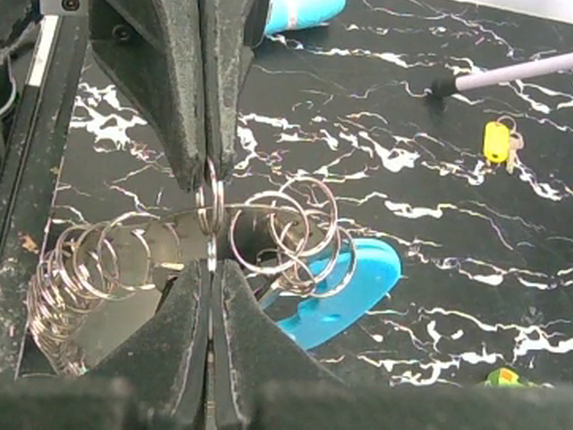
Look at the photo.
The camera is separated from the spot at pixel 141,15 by 17.2cm.
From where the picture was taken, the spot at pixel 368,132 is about 58.5cm away.
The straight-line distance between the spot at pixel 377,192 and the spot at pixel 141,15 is 40.2cm.
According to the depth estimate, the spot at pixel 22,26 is 39.7cm from the camera.
